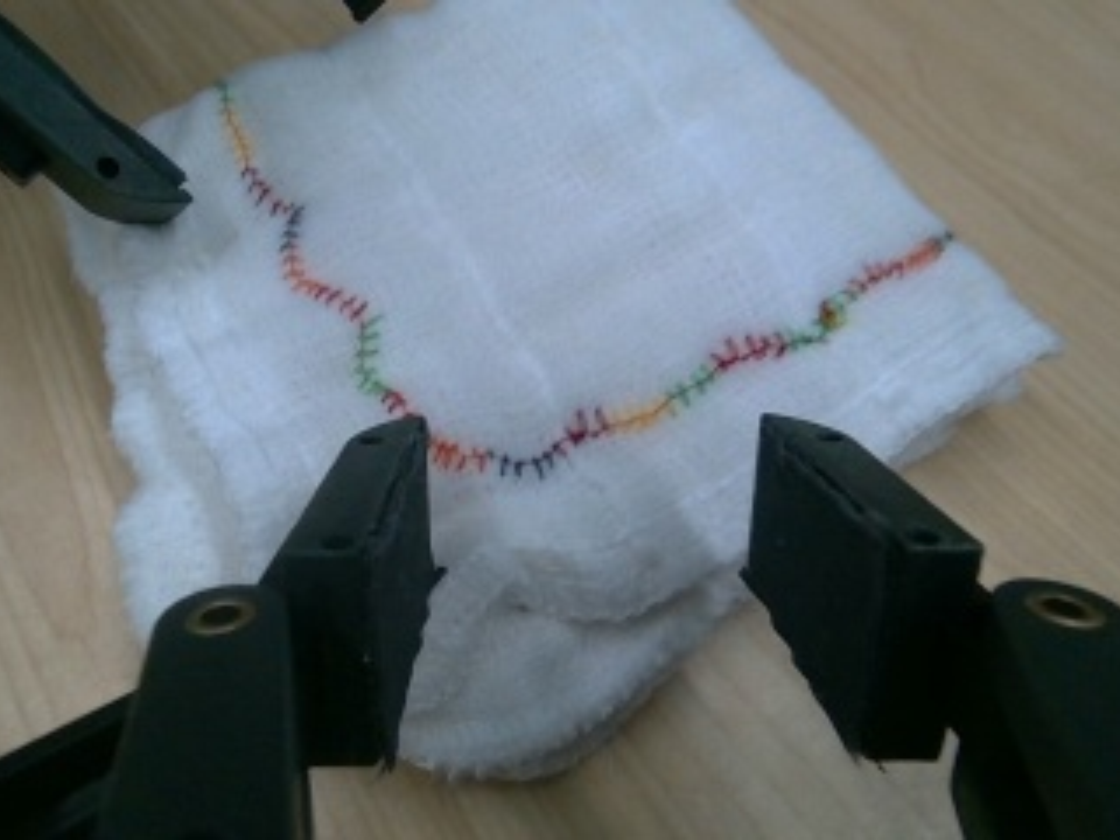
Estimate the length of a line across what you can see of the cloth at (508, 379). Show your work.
Real span ≈ 13.0 cm
Opposite edges: (241, 71), (716, 619)
Span in the image = √((716 − 241)² + (619 − 71)²) = 725 px
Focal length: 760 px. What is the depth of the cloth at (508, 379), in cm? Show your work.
Distance = focal length × real span ÷ span in the image = 760 × 13.0 ÷ 725 = 13.6 cm
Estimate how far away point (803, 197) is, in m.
0.136
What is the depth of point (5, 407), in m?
0.138
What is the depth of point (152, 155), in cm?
12.7
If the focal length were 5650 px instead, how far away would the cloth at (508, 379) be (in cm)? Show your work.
Distance = focal length × real span ÷ span in the image = 5650 × 13.0 ÷ 725 = 101.3 cm
